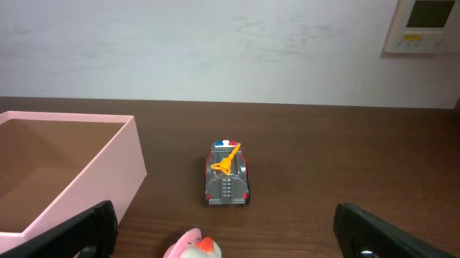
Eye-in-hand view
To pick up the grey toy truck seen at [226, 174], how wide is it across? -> Approx. 5.1 cm.
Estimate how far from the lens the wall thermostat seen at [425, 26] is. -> Approx. 50.0 cm.
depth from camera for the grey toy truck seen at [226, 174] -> Approx. 27.4 cm.
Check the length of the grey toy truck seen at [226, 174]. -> Approx. 8.3 cm.
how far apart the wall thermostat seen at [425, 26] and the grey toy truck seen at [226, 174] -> Approx. 55.9 cm.
